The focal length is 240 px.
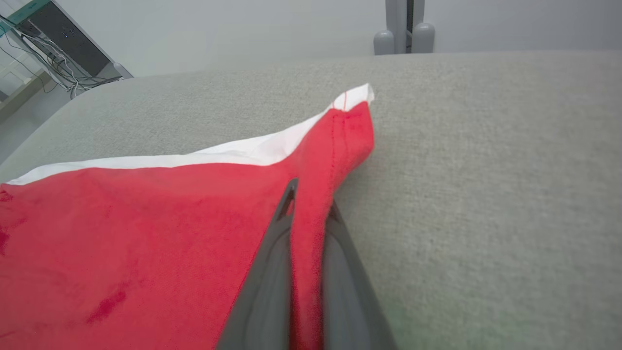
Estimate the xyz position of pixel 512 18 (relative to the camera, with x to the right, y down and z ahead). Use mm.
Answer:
(334, -254, 373)

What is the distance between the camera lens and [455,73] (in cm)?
17.9

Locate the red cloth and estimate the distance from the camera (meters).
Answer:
[146, 243], 0.134 meters

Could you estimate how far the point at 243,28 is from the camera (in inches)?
21.91

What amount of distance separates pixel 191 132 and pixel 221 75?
0.12 metres

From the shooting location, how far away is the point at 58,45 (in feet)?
4.61

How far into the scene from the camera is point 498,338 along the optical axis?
0.272ft

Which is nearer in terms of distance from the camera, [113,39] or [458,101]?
[458,101]

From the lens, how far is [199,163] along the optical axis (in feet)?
0.56

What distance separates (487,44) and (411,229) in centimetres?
48.6

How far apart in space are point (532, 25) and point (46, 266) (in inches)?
25.68

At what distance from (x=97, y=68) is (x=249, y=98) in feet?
6.99

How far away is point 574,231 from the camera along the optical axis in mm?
95

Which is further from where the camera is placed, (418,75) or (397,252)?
(418,75)

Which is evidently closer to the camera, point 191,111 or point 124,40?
point 191,111

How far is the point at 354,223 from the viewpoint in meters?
0.12

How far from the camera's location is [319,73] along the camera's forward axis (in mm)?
229

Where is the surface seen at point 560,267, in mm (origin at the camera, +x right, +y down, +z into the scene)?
(100, 38, 89)
